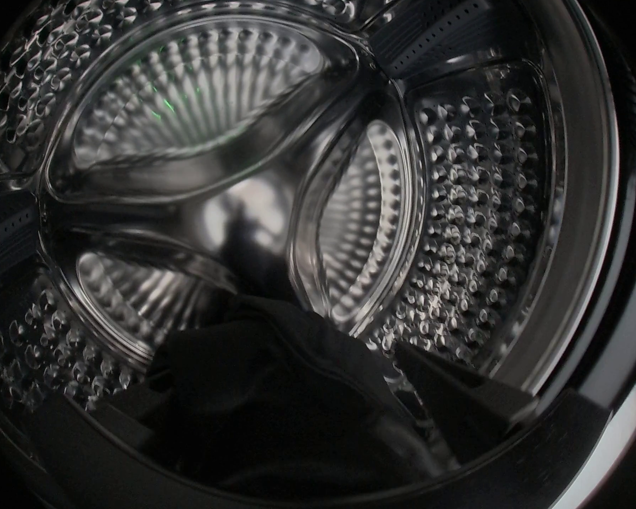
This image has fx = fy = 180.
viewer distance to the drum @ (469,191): 19 cm
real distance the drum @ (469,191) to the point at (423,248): 11 cm
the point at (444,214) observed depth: 24 cm
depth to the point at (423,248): 27 cm
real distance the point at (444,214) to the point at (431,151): 9 cm
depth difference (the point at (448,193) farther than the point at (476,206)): 3 cm
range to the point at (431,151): 22 cm
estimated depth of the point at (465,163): 18 cm
